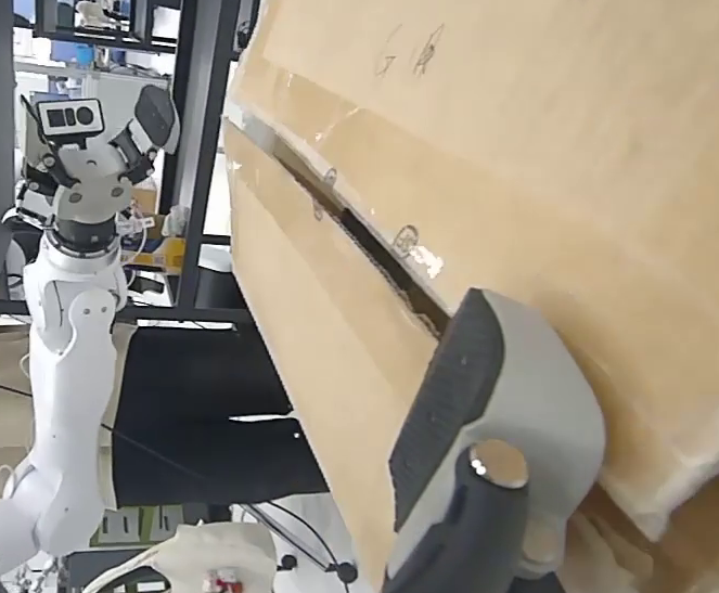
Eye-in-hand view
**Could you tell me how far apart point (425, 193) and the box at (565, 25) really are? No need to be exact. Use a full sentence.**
A string stretched from point (425, 193) to the box at (565, 25) would measure 5cm.

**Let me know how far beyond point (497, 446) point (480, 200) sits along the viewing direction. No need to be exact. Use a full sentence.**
Depth-wise, point (480, 200) exceeds point (497, 446) by 5cm.

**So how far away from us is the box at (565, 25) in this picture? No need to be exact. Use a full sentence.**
The box at (565, 25) sits 11cm from the camera.

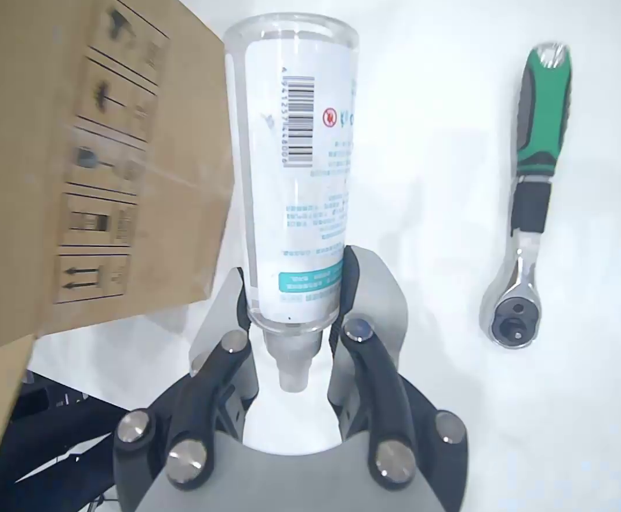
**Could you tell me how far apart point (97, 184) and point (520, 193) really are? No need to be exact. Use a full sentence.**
A string stretched from point (97, 184) to point (520, 193) would measure 27cm.

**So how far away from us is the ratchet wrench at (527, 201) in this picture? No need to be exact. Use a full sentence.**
The ratchet wrench at (527, 201) sits 18cm from the camera.

